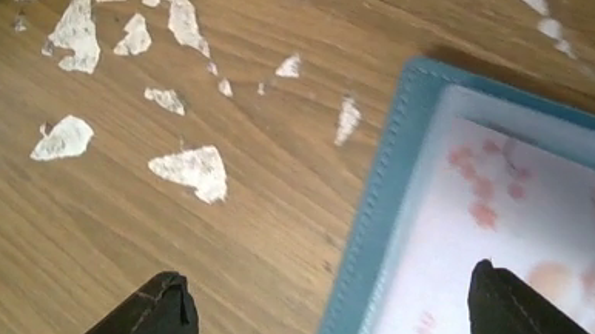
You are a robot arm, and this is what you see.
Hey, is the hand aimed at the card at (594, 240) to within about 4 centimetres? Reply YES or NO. NO
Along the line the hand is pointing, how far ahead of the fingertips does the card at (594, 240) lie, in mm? 31 millimetres
